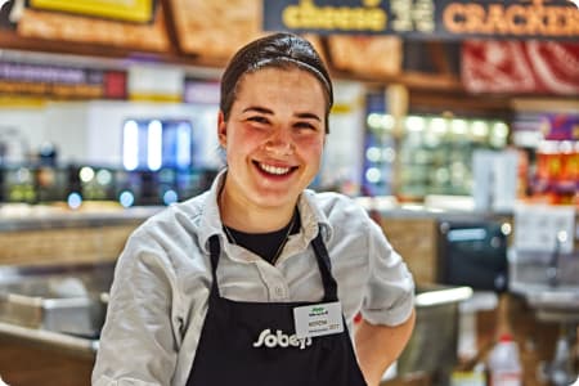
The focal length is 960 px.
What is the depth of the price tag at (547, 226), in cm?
545.3
